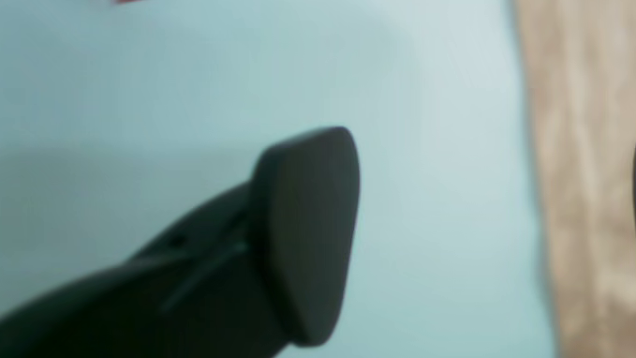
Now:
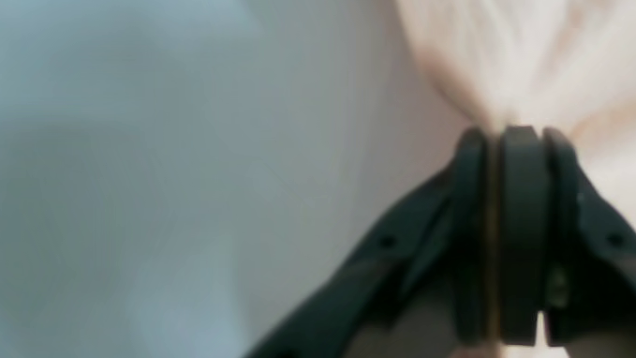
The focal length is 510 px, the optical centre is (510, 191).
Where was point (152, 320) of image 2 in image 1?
[450, 20]
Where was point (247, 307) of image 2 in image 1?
[502, 9]
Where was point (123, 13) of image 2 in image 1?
out of view
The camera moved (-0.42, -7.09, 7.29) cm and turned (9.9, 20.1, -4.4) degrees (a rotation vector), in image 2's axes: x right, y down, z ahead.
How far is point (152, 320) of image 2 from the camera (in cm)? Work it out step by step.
Same point in image 1: (450, 20)
Lens distortion: small
With the camera's turn undone = (450, 20) rotated by (-9.9, -20.1, 4.4) degrees = (271, 90)
Disparity in y = 90 - 320 = -230 px
Pixels from centre = 90 - 191 = -101 px
Depth = (focal length * move down - pixels from centre * move ahead) / disparity = (510 * (-7.09) - (-101) * 7.29) / (-230) = (-3615.9 - (-736.29)) / (-230) = -2879.61 / (-230) = 12.5 cm
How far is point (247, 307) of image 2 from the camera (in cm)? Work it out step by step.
Same point in image 1: (502, 9)
Lens distortion: small
With the camera's turn undone = (502, 9) rotated by (-9.9, -20.1, 4.4) degrees = (330, 89)
Disparity in y = 89 - 307 = -218 px
Pixels from centre = 89 - 191 = -102 px
Depth = (focal length * move down - pixels from centre * move ahead) / disparity = (510 * (-7.09) - (-102) * 7.29) / (-218) = (-3615.9 - (-743.58)) / (-218) = -2872.32 / (-218) = 13.2 cm
